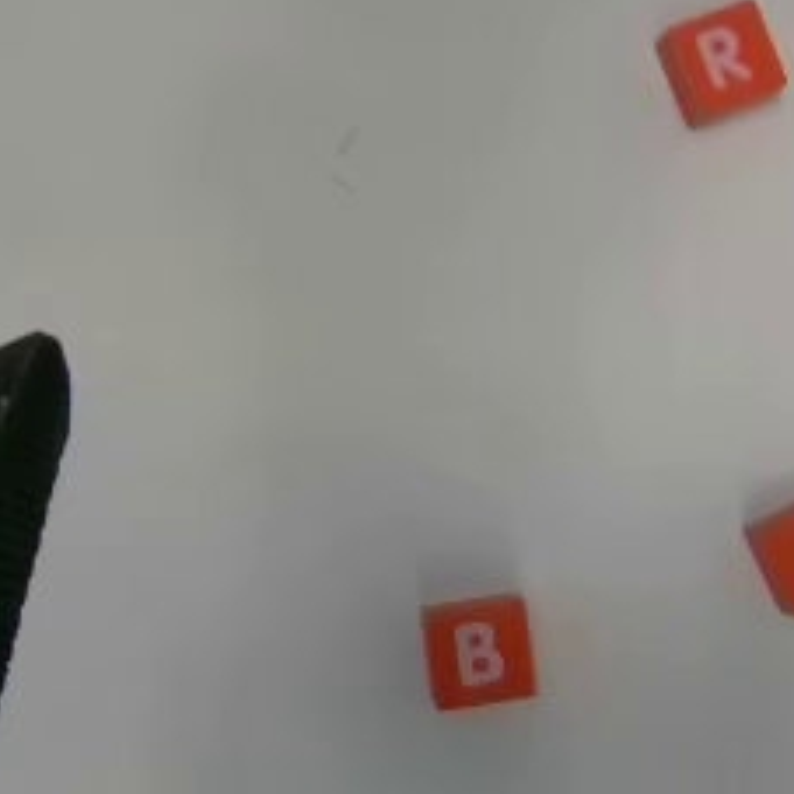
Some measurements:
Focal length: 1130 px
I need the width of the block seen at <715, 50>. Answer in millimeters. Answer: 33mm
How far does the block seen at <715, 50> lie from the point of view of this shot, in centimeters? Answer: 34.4cm
